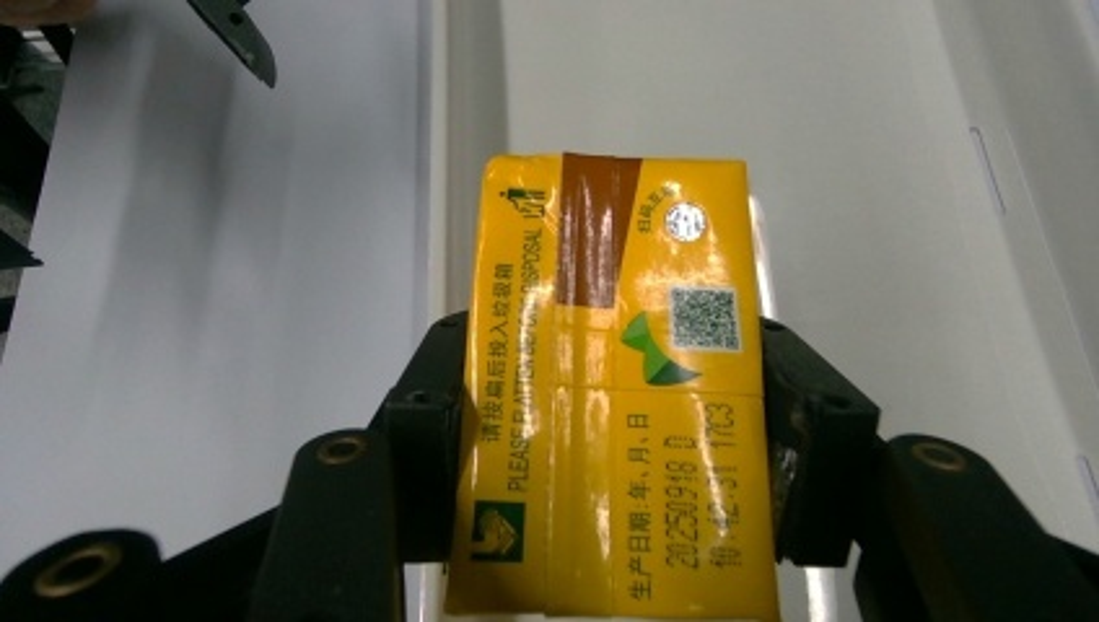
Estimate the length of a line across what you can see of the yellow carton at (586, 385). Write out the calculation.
Actual size ≈ 4.1 cm
Endpoints: (468, 384), (761, 388)
Apparent size = √((761 - 468)² + (388 - 384)²) = 293 px
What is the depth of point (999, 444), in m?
0.171
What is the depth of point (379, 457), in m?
0.067
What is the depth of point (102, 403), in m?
0.195
